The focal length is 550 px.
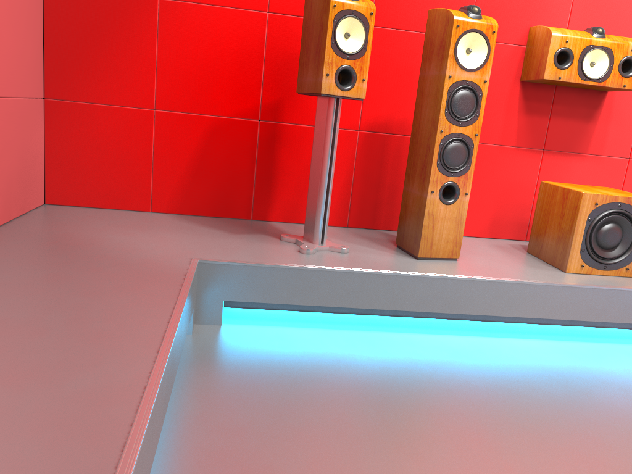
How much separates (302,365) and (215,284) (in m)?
0.46

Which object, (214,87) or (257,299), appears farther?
(214,87)

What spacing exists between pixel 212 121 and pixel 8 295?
1.41 m

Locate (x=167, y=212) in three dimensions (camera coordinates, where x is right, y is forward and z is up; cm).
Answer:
(-74, 273, 12)

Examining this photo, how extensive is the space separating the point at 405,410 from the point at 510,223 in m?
1.68

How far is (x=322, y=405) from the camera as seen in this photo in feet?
5.22

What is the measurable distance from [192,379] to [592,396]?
1.31m

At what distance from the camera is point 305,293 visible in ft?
6.85

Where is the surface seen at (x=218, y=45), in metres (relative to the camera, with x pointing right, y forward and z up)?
(-0.46, 2.58, 0.90)

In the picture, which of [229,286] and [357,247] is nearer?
[229,286]

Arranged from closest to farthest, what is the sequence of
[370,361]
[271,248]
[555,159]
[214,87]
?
[370,361] → [271,248] → [214,87] → [555,159]

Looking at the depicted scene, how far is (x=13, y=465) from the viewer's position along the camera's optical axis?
842mm

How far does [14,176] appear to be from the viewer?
7.48 ft

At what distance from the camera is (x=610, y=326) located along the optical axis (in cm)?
252

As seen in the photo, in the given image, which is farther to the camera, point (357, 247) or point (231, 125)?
point (231, 125)

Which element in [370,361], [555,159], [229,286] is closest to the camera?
[370,361]

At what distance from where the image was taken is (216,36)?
257cm

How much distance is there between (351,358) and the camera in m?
1.91

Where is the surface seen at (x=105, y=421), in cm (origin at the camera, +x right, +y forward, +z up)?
(-38, 98, -33)

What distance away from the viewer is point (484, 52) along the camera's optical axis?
2206 mm

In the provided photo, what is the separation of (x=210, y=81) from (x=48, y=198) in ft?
3.17

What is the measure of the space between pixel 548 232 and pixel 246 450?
5.99 ft

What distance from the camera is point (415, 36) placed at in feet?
8.79
